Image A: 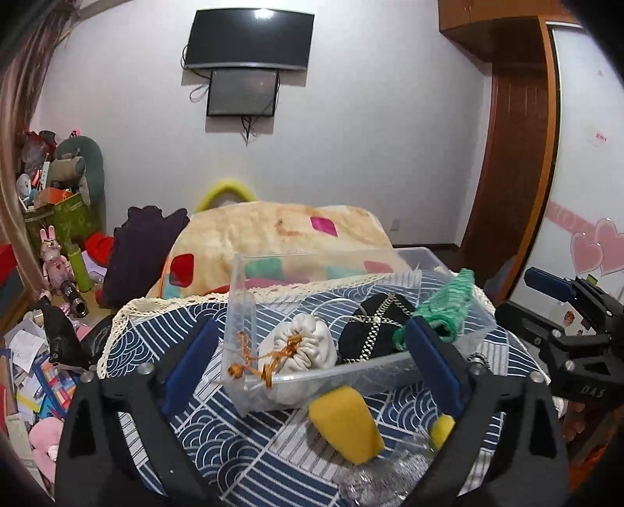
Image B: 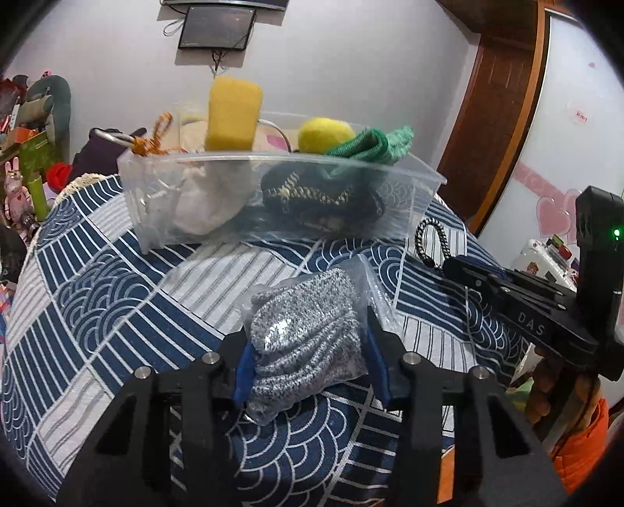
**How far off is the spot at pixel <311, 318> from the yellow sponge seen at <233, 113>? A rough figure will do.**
132 mm or so.

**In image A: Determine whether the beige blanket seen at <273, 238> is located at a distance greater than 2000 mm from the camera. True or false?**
False.

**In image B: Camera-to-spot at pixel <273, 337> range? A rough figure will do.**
It's 92 mm away.

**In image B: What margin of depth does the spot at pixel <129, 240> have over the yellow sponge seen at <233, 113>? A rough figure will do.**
The spot at pixel <129, 240> is farther by 25 mm.

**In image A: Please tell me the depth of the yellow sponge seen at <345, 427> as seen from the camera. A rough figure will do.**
It's 131 mm away.

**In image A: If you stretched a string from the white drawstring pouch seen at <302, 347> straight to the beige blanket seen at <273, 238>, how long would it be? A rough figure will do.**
~504 mm

